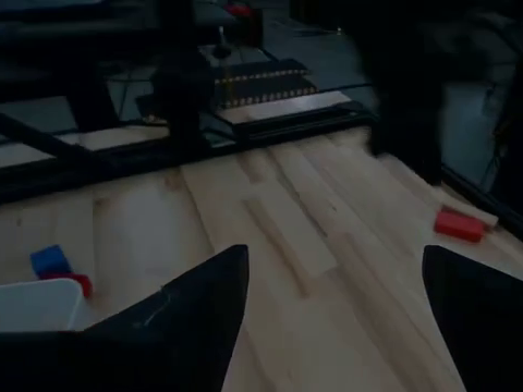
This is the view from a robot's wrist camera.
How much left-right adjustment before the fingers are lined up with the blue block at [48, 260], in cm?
30 cm to the left
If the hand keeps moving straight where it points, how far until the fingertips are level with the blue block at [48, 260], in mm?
approximately 251 mm
